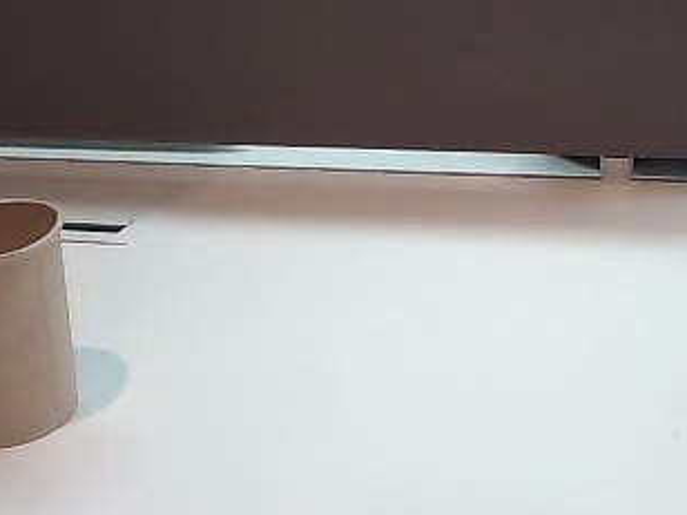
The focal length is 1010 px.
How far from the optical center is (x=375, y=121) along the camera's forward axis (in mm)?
737

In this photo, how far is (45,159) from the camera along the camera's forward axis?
2.825ft

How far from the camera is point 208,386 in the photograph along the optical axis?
50.2cm

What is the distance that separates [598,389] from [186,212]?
357mm

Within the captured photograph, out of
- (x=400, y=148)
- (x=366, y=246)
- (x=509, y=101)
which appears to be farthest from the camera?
(x=400, y=148)

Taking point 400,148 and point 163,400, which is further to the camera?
point 400,148

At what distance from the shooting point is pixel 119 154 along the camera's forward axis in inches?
33.76

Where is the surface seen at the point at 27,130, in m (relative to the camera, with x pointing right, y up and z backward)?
(-0.249, 0.102, -0.843)

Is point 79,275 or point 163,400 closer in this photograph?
point 163,400

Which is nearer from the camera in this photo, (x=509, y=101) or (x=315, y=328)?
(x=315, y=328)

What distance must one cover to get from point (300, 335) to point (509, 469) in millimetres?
160

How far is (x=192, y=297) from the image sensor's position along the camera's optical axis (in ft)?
1.950

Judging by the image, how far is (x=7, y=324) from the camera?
445mm

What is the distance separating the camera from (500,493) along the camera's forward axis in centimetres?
40.0

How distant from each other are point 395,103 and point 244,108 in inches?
4.70

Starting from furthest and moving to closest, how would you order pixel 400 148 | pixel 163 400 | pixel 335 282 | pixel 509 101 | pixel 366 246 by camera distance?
pixel 400 148, pixel 509 101, pixel 366 246, pixel 335 282, pixel 163 400

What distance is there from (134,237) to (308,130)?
154mm

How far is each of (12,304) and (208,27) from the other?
0.360 m

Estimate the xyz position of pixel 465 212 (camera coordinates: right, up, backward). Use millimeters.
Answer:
(81, 30, -673)

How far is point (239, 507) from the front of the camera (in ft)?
1.354

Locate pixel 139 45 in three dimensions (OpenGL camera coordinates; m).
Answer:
(-0.151, 0.158, -0.775)

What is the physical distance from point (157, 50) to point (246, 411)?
0.381 metres

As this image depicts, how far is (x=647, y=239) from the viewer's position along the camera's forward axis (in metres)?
0.603
